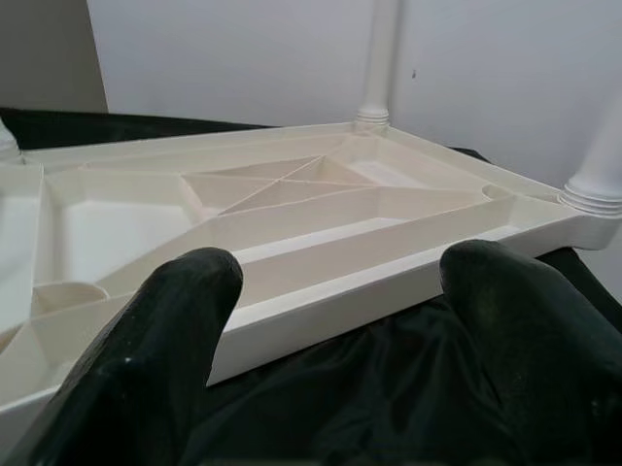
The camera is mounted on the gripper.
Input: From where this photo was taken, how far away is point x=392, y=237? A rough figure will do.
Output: 10in.
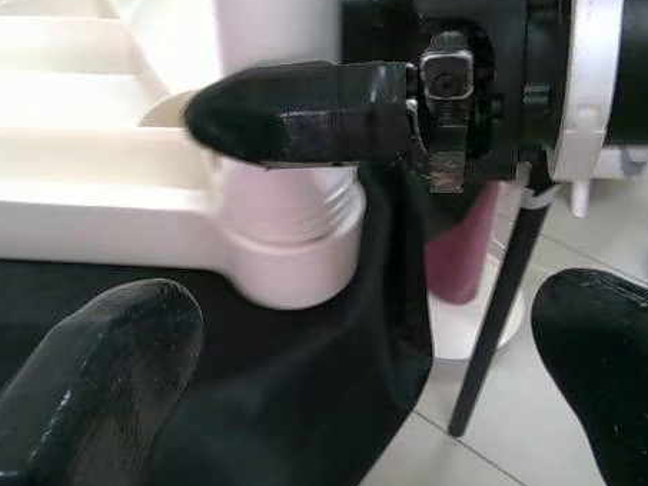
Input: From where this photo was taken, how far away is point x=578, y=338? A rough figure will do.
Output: 3in.
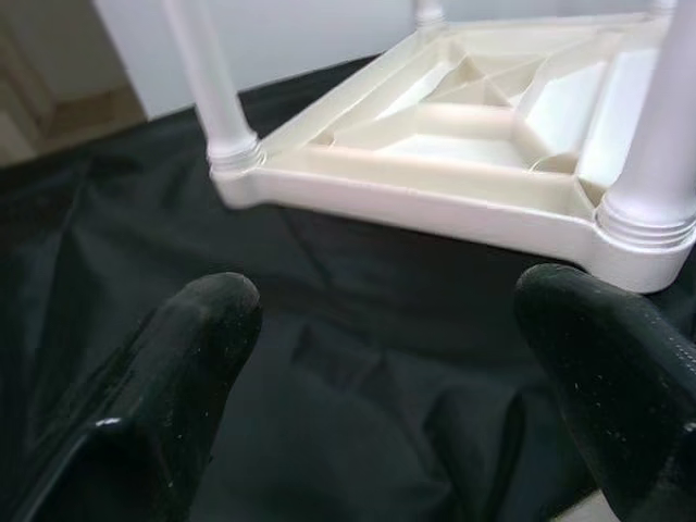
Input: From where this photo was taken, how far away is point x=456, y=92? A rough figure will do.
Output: 16in.
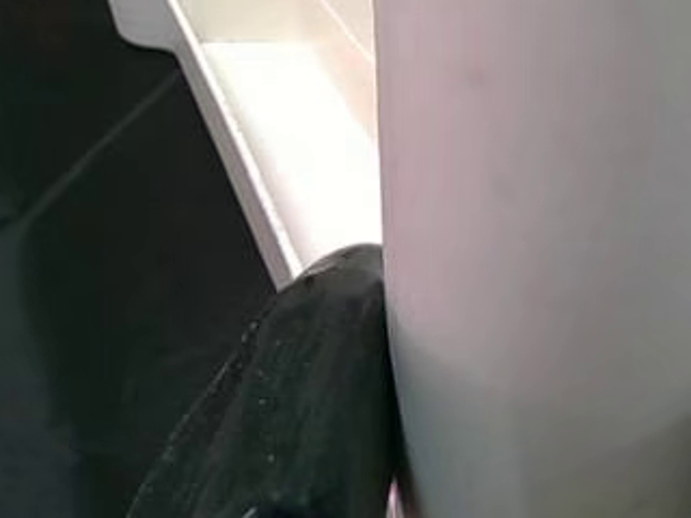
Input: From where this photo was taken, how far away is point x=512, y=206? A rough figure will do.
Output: 2in.
